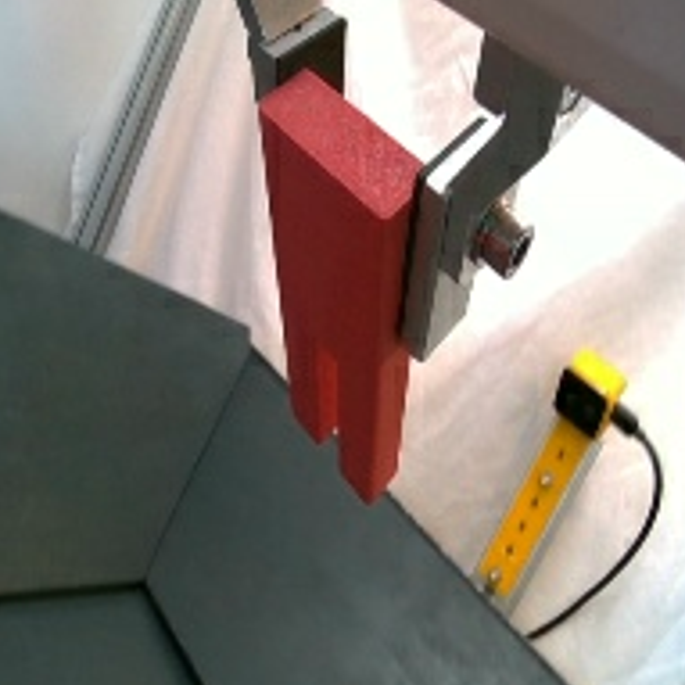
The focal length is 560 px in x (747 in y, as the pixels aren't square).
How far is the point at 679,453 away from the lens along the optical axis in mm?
485

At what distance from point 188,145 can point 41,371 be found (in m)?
0.529

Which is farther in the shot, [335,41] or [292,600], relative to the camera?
[292,600]

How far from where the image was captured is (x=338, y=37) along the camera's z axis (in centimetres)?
13.6

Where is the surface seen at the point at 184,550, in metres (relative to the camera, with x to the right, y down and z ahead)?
(-0.137, 0.135, 0.478)

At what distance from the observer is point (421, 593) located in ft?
1.503

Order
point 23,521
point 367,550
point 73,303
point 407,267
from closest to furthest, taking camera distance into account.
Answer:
point 407,267 < point 23,521 < point 73,303 < point 367,550

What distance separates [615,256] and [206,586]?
43.2cm

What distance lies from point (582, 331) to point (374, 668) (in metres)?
0.301

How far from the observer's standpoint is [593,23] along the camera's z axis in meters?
0.070

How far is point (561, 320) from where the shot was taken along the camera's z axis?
0.543 m

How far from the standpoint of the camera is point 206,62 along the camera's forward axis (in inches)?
35.28

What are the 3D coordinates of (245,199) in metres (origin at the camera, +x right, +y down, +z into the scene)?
(-0.134, -0.149, 0.781)

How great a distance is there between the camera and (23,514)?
0.384m

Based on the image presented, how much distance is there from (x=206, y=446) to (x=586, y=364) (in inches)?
13.78

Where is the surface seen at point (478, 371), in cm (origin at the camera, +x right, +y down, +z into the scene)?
(13.6, 2.2, 56.7)

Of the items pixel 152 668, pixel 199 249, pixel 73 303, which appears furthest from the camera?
pixel 199 249

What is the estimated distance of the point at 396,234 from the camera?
11.4 centimetres

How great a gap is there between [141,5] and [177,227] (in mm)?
332

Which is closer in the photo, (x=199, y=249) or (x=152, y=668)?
(x=152, y=668)

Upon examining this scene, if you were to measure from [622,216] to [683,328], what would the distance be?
95 millimetres

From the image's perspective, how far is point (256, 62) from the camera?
0.430 ft

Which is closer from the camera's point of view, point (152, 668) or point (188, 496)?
point (152, 668)
